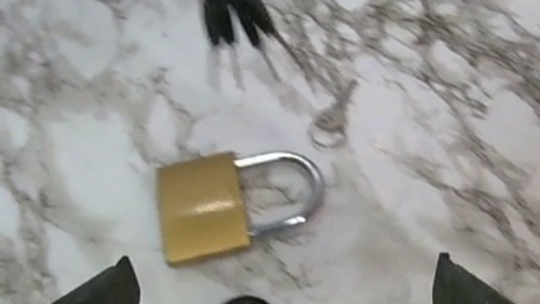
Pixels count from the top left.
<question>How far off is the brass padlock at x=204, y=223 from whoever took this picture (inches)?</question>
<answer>Around 14.9 in.</answer>
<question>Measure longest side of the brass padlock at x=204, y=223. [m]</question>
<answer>I'd put the brass padlock at x=204, y=223 at 0.100 m.</answer>
